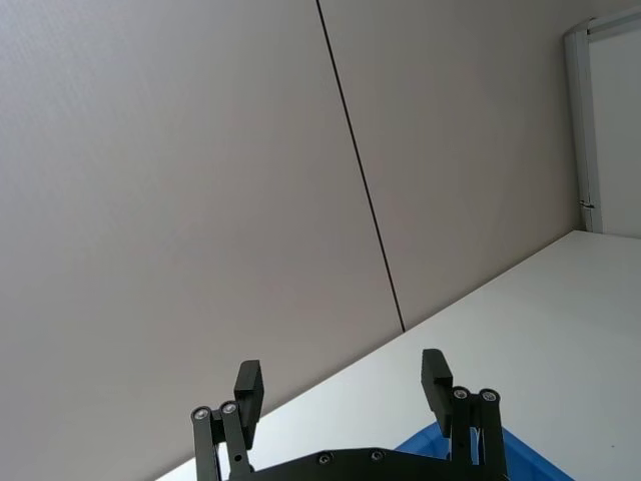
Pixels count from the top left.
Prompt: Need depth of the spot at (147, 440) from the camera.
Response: approx. 46.1 centimetres

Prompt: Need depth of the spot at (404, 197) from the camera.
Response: approx. 57.9 centimetres

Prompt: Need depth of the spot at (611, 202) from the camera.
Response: approx. 68.1 centimetres

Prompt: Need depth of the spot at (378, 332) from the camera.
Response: approx. 59.5 centimetres

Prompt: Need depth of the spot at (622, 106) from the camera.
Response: approx. 61.4 centimetres

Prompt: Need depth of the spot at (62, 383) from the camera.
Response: approx. 41.2 centimetres

